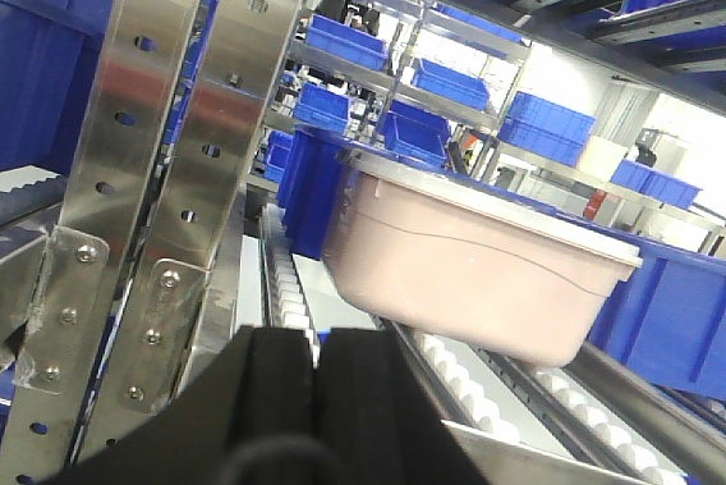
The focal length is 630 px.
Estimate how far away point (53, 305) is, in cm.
44.0
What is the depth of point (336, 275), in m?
0.681
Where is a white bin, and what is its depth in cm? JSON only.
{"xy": [472, 270], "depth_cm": 61.3}
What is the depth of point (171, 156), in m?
0.420
